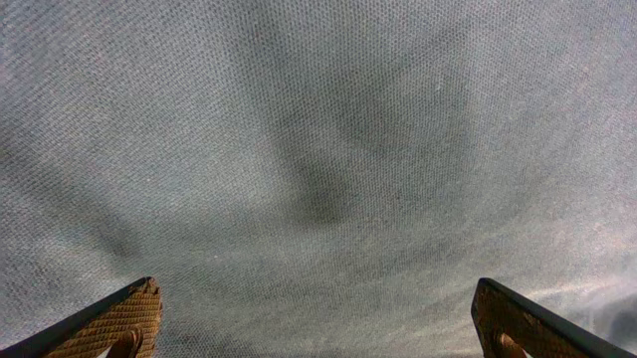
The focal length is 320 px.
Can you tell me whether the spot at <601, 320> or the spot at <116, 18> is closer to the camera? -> spot at <116, 18>
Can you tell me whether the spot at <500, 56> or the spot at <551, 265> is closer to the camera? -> spot at <500, 56>
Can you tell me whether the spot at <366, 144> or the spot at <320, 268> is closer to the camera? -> spot at <366, 144>
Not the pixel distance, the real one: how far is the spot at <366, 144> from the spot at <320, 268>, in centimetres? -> 5.3
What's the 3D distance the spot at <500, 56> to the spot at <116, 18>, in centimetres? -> 11.0
